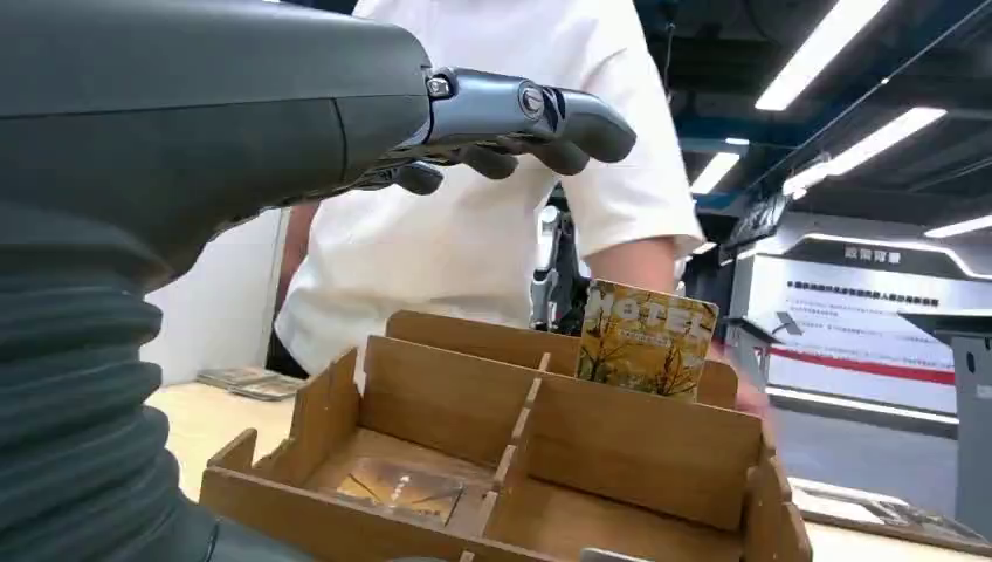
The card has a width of 2.1 inches.
